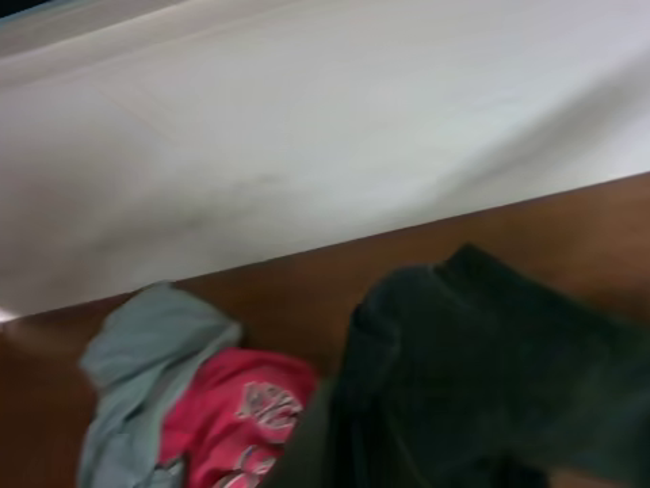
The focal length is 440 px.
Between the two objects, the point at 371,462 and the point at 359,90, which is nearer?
the point at 371,462

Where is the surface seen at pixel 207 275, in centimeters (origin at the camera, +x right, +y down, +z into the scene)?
(-17.8, 4.9, 68.3)

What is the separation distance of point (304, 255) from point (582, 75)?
0.413 m

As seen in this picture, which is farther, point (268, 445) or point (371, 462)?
point (268, 445)

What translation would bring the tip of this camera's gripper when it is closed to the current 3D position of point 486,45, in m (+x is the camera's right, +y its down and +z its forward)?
(0.140, -0.211, 0.288)

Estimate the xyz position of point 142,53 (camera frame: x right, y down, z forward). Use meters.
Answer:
(-0.149, -0.156, 0.367)

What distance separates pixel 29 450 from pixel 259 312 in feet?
1.180

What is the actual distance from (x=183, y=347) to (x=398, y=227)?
34.3cm

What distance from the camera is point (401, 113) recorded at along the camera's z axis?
443mm

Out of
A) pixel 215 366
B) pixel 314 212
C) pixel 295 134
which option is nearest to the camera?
pixel 295 134

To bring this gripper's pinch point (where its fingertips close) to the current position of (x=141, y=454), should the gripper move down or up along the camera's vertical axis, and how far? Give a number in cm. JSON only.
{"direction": "down", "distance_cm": 21.8}

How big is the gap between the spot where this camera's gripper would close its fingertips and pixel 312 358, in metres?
0.492

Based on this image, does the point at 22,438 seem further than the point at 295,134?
Yes

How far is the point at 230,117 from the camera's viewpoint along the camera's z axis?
1.406ft

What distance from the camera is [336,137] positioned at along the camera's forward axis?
463 mm

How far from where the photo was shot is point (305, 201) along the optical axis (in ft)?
1.814

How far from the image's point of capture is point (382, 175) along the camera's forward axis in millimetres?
525

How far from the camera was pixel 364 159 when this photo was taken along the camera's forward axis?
0.496 metres

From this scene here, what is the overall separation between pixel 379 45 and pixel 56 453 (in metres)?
0.645

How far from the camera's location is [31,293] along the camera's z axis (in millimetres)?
679

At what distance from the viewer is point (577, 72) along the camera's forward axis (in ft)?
1.366

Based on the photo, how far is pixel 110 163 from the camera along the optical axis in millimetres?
466

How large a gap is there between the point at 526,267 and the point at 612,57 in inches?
10.20

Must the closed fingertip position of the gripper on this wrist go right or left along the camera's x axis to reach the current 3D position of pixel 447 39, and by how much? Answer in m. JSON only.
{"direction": "right", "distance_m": 0.102}

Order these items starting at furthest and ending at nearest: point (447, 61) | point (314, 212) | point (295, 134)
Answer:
point (314, 212), point (295, 134), point (447, 61)

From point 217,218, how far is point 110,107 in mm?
191

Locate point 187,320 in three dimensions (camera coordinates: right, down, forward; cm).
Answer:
(-19.4, 10.9, 63.5)
